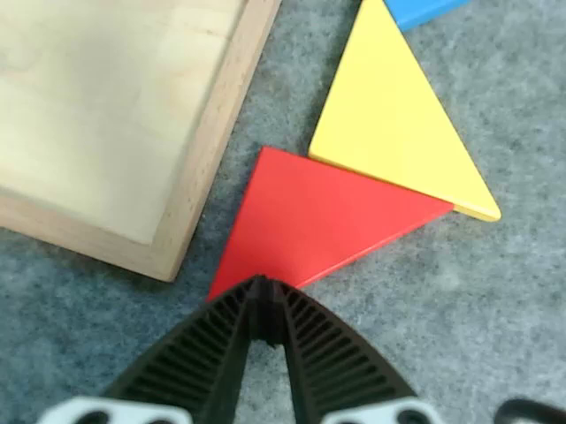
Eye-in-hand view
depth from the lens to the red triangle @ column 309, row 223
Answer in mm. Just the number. 130
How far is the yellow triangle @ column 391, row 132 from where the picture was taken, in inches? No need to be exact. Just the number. 5
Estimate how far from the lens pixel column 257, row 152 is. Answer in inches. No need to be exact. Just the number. 6
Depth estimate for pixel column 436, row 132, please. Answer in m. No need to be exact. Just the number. 0.14
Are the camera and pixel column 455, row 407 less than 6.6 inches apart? Yes.
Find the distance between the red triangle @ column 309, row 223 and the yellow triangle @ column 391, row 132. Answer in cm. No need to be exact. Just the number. 4
